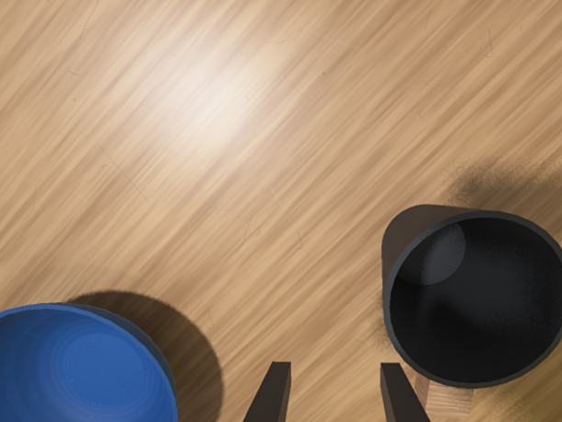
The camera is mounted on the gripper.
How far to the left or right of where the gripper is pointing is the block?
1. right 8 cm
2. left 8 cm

1

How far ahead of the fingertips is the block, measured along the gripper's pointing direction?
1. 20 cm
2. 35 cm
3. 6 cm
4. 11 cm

4

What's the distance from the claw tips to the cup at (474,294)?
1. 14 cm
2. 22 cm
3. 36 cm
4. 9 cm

1

